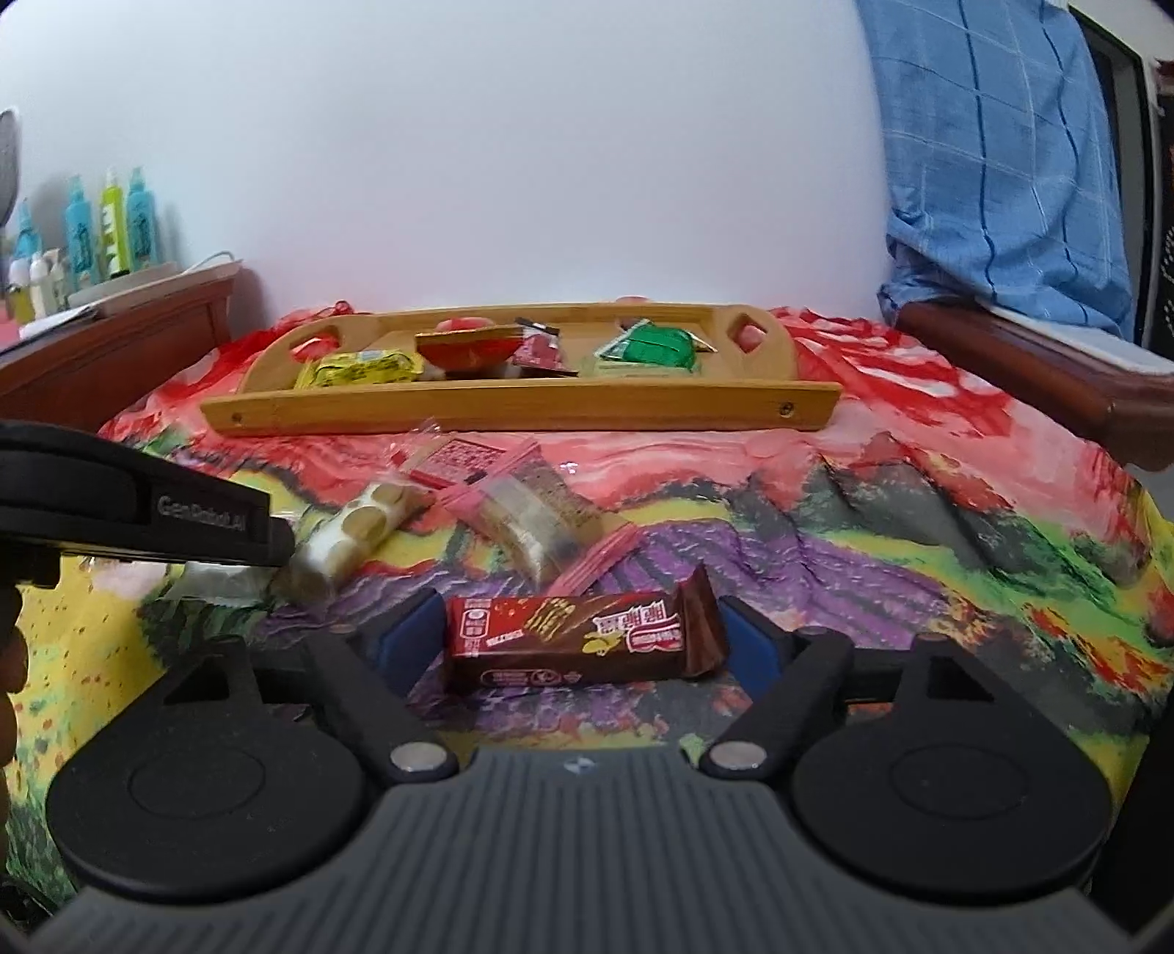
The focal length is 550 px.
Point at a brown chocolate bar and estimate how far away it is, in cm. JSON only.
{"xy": [584, 639], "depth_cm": 13.2}
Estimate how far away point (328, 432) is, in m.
0.293
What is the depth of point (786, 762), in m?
0.057
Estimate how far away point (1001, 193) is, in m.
0.526
